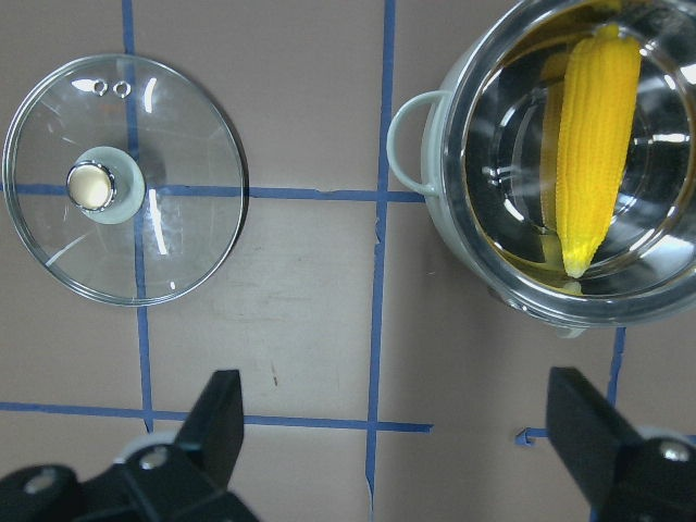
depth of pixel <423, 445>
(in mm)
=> 533 millimeters.
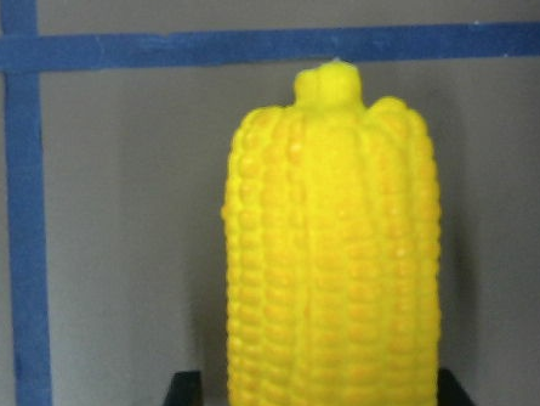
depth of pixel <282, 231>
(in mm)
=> 120 millimeters.
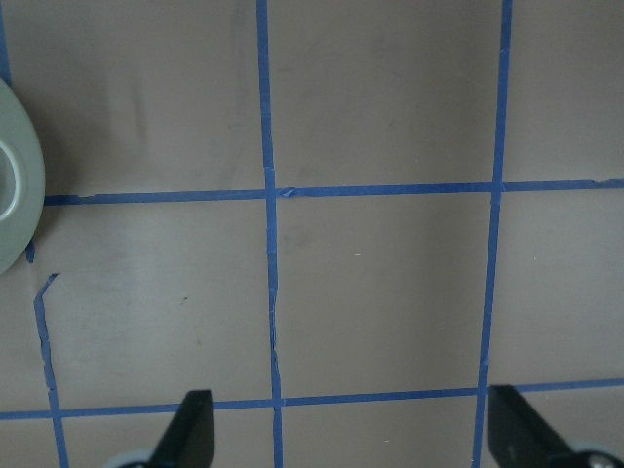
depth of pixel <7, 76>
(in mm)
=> 422 millimeters.
